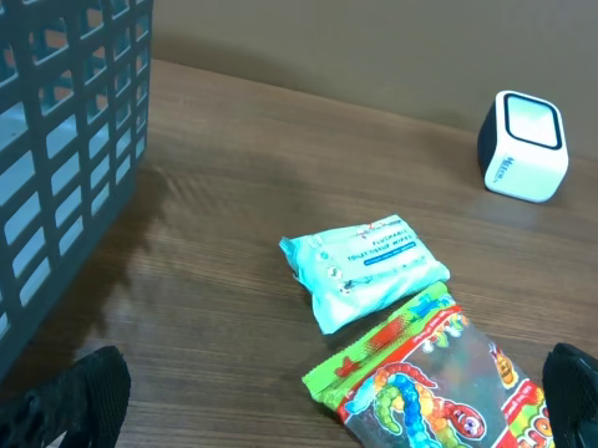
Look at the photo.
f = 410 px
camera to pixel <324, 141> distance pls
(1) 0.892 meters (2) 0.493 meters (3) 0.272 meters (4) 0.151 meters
2
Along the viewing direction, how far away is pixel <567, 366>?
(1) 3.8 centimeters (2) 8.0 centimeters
2
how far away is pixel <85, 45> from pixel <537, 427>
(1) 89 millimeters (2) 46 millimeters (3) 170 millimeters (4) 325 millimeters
4
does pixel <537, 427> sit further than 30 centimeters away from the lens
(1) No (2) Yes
1
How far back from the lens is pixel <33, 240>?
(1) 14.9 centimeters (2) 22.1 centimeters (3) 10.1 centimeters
2
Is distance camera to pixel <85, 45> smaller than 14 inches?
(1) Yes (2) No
1
